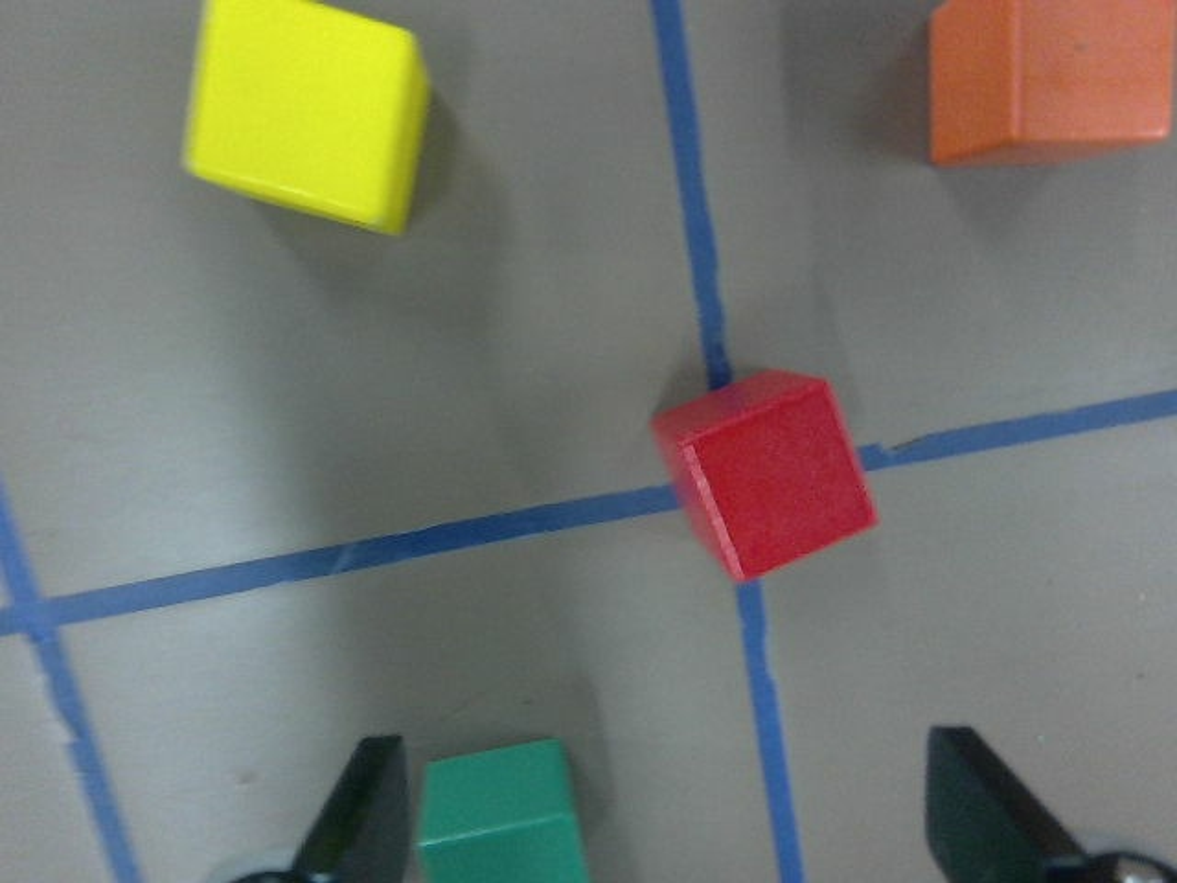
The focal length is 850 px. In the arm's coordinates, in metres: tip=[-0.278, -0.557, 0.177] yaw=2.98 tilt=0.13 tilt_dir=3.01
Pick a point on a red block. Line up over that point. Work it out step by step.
Red block: at (762, 458)
Where the gripper would land: (569, 541)
Error right in the image ≈ 0.057 m
Error up in the image ≈ 0.040 m
Image right, in the arm's axes = (cos(yaw), sin(yaw)) = (cos(2.98), sin(2.98)) = (-0.987, 0.161)
Image up, in the arm's axes = (-sin(yaw), cos(yaw)) = (-0.161, -0.987)
Move = error right * image right + error up * image up = 0.057 * (-0.987, 0.161) + 0.040 * (-0.161, -0.987) = (-0.063, -0.030) m
Goal = tip + move = (-0.278, -0.557) + (-0.063, -0.030) = (-0.341, -0.587) m
Distance to move = sqrt((-0.063)^2 + (-0.030)^2) = 0.070 m
Lined up already (within 0.02 m)? 0.070 >= 0.02, so no
